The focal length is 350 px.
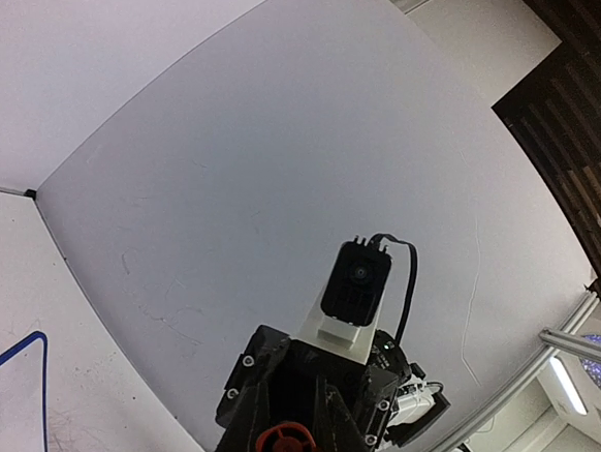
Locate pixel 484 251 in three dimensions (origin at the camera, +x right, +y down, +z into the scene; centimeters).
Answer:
(38.7, 5.5, 67.0)

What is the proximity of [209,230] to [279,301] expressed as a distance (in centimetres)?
19.9

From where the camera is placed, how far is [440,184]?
0.679m

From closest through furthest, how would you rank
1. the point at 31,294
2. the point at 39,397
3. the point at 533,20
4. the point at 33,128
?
the point at 39,397, the point at 31,294, the point at 33,128, the point at 533,20

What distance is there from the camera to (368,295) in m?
0.216

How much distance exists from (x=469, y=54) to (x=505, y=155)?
2.931 ft

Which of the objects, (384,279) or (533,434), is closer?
(384,279)

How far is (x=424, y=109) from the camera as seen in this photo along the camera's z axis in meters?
0.686

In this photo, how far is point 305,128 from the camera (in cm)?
69.5

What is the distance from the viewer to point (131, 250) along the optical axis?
686 mm

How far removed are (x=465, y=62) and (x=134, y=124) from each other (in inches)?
51.67

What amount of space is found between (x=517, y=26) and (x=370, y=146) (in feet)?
4.385

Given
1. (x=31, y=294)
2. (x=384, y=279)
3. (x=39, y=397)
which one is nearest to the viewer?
(x=384, y=279)

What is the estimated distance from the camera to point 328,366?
19.9 cm

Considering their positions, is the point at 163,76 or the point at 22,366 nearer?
the point at 22,366

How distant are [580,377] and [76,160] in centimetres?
507.7

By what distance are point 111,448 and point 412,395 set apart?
0.461m

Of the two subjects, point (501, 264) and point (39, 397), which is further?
point (501, 264)

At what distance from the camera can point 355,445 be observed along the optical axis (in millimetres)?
65

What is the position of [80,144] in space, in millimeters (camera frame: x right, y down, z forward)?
(-520, -191, 704)

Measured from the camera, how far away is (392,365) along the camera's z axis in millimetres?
277

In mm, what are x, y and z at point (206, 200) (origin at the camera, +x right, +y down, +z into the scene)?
(-191, -52, 694)

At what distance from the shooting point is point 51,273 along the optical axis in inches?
22.76
